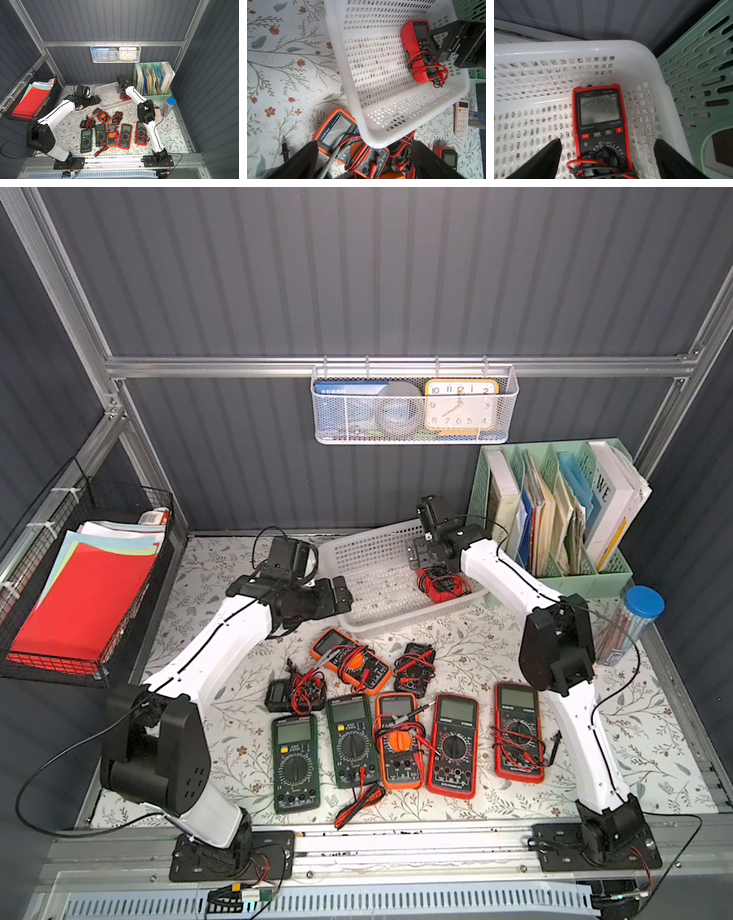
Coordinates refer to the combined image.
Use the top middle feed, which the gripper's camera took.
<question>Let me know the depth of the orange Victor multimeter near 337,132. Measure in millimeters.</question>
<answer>approximately 196 millimetres</answer>
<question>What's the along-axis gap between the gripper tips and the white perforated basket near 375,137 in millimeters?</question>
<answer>approximately 47 millimetres</answer>
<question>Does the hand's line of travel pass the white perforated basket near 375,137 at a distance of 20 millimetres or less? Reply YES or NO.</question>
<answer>NO</answer>
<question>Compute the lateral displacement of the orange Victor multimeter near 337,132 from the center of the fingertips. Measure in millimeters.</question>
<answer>left 50 millimetres</answer>
